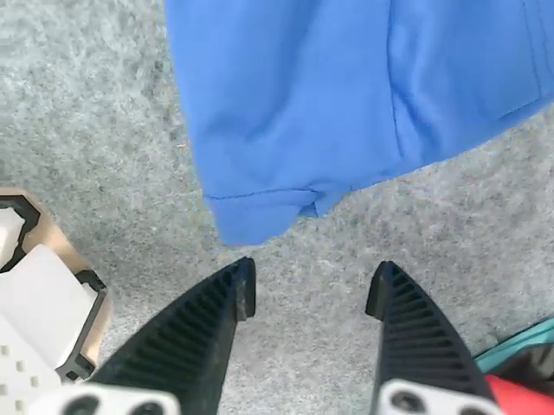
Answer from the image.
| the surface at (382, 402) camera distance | 0.072 metres. |
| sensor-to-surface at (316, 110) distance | 0.185 metres. |
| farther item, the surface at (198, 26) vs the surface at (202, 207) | The surface at (202, 207). |
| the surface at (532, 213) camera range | 0.217 metres. |
